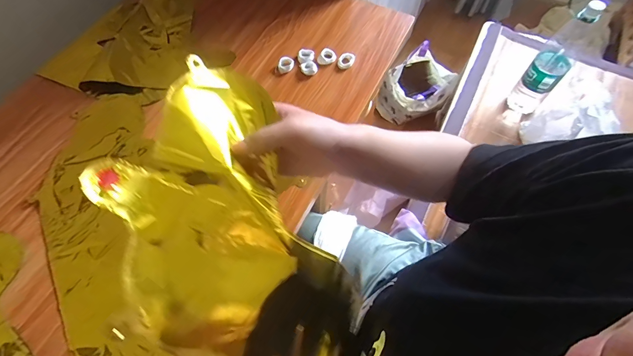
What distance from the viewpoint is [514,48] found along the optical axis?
106.9 cm

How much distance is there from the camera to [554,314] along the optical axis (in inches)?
8.07

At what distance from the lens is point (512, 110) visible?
98.0cm

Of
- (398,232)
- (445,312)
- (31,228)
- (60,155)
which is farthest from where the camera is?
(398,232)

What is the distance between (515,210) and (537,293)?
77mm

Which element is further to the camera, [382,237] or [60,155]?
[382,237]

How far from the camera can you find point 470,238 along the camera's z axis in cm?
30.5

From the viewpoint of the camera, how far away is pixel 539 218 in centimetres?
25.4

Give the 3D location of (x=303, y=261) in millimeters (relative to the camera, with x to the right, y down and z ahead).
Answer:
(-13, 84, 329)

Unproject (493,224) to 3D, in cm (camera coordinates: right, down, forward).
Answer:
(15.6, 4.1, 29.1)

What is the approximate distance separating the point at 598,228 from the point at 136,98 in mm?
619

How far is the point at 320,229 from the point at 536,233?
0.481m

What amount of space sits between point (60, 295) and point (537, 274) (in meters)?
0.524

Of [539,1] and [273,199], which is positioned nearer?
[273,199]

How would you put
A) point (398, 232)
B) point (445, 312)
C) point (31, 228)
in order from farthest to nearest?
point (398, 232)
point (31, 228)
point (445, 312)

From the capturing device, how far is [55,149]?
51.2 cm

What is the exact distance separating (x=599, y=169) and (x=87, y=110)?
2.181 feet

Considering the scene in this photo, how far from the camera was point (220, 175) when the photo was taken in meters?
0.297

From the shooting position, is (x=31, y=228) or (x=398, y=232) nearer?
(x=31, y=228)

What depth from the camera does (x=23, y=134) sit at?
1.720ft

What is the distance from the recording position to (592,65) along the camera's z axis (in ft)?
3.280

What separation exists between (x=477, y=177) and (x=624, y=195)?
161 millimetres

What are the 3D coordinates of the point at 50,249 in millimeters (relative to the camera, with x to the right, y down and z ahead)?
(-359, 97, 444)
